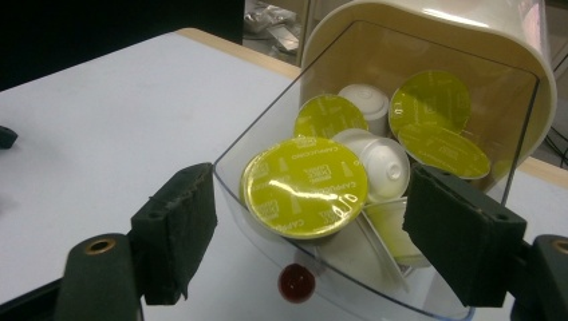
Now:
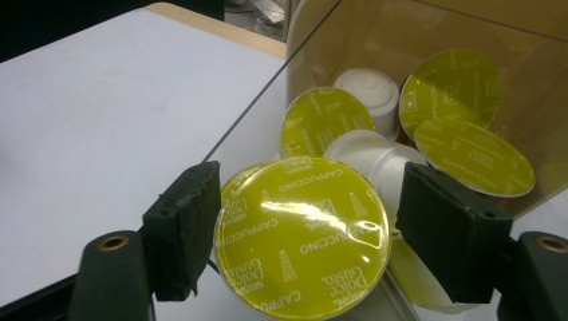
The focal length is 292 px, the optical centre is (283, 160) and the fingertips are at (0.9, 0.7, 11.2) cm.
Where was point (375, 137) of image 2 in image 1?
[367, 134]
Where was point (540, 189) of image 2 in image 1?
[492, 176]
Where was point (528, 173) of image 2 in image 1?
[485, 165]
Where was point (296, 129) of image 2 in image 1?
[306, 124]
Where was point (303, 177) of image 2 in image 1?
[309, 150]
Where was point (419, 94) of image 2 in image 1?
[405, 104]
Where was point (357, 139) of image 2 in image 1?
[352, 134]
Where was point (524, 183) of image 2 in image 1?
[480, 171]
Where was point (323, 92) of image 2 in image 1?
[328, 98]
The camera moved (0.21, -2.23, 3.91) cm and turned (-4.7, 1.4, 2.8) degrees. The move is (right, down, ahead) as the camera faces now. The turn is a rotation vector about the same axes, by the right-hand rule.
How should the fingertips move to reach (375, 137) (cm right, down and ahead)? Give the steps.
Match in image 1: (367, 134)
Lens distortion: small
Corrected for the turn = (367, 134) rotated by (4.7, -1.4, -2.8) degrees = (358, 106)
Shift in y = 106 − 137 = -31 px
Pixels from centre = 106 − 160 = -54 px
Depth = (focal length × move down − pixels from centre × move ahead) / shift = (292 × (-2.23) − (-54) × 3.91) / (-31) = (-651.16 − (-211.14)) / (-31) = -440.02 / (-31) = 14.2 cm
Right of the camera = (x − centre x) × depth / focal length = (375 − 283) × 14.2 / 292 = 4.5 cm
Down from the camera = (y − centre y) × depth / focal length = (137 − 160) × 14.2 / 292 = -1.1 cm
From the fingertips = (right, down, depth) − fingertips = (4.5, -1.1, 14.2) − (0.9, 0.7, 11.2) = (3.6, -1.8, 3.0) cm
Between the fingers? no
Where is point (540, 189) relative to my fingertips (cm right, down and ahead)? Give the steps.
Match in image 1: (492, 176)
Lens distortion: small
Corrected for the turn = (492, 176) rotated by (4.7, -1.4, -2.8) degrees = (481, 142)
Shift in x = 481 − 540 = -59 px
Pixels from centre = 481 − 283 = 198 px
Depth = (focal length × move right − pixels from centre × move ahead) / shift = (292 × 0.21 − 198 × 3.91) / (-59) = (61.32 − 774.18) / (-59) = -712.86 / (-59) = 12.1 cm
Right of the camera ≈ 10.8 cm
Down from the camera ≈ 1.2 cm
From the fingertips = (right, down, depth) − fingertips = (10.8, 1.2, 12.1) − (0.9, 0.7, 11.2) = (9.9, 0.5, 0.9) cm
Between the fingers? no
